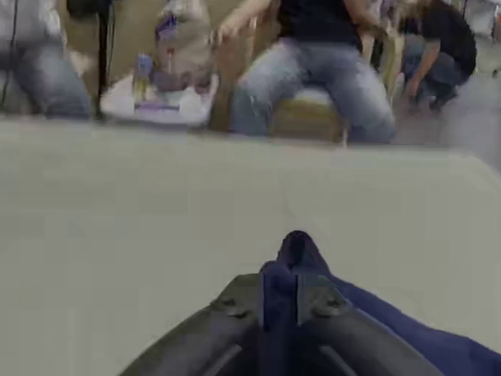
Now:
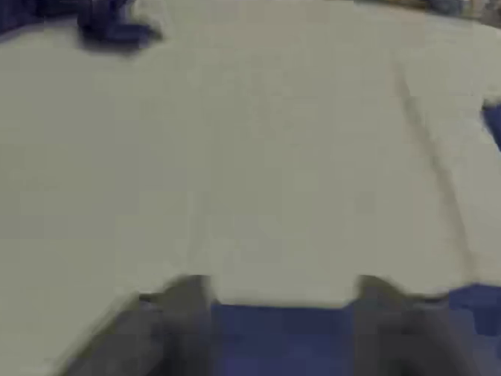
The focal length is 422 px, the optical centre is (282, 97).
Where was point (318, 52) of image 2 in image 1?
[206, 235]
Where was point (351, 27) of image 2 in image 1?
[248, 183]
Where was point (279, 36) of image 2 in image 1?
[162, 212]
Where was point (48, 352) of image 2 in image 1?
out of view
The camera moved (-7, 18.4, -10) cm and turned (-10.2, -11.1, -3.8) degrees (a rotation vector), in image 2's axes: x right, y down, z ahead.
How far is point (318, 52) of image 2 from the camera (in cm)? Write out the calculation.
Match in image 1: (206, 235)
Lens distortion: too large to triangulate
Depth by eye: about 80.1 cm
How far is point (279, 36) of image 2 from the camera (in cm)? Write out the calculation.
Match in image 1: (162, 212)
Lens distortion: too large to triangulate
Depth by eye: about 84.9 cm
